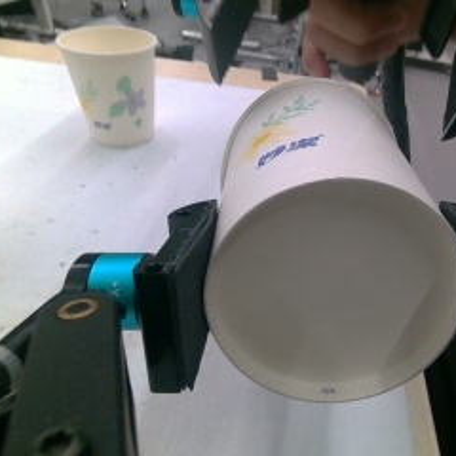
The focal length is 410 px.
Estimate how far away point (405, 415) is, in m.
0.196
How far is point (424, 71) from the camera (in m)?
2.488
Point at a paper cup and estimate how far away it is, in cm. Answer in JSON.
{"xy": [90, 54], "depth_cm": 29.4}
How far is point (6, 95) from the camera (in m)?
0.402
